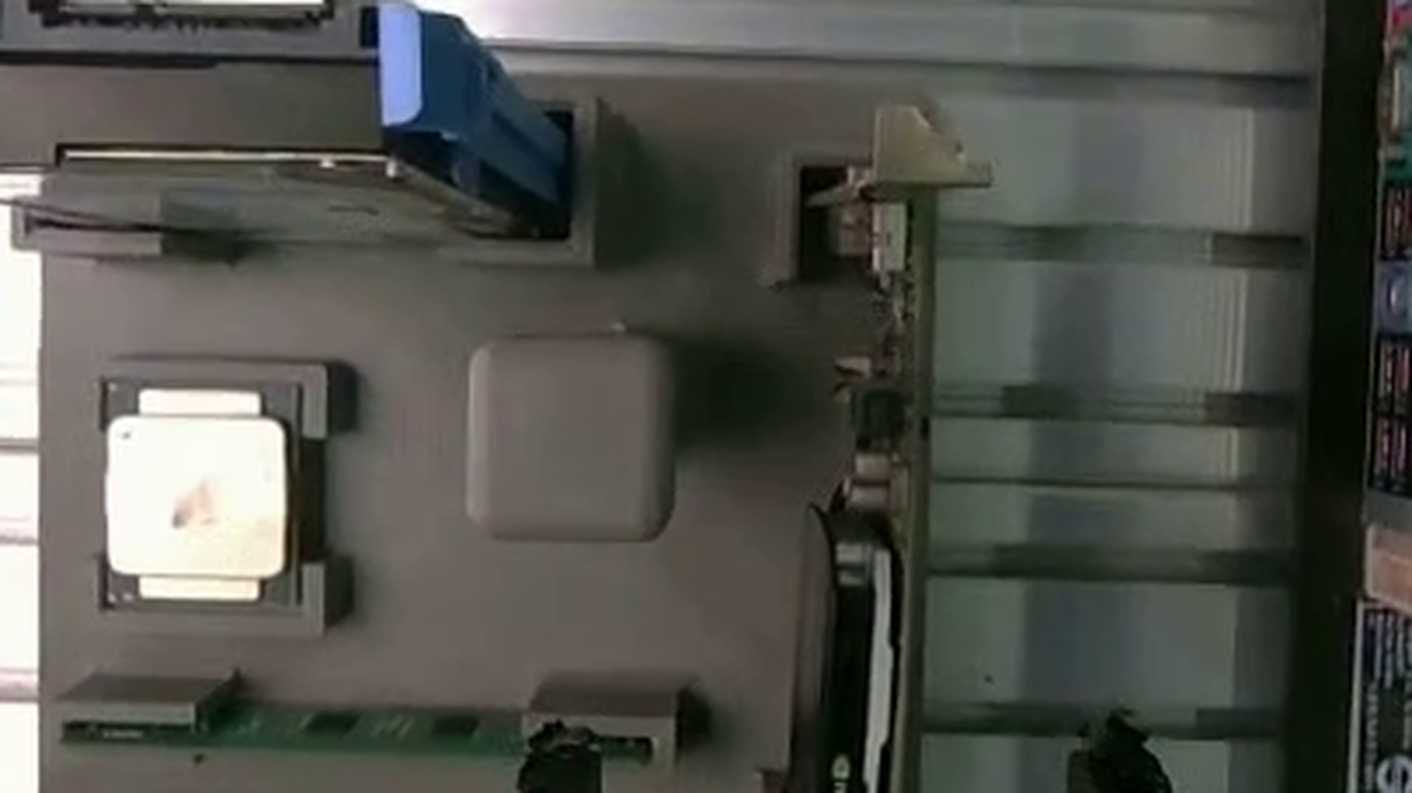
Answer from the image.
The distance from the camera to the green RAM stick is 32 cm.
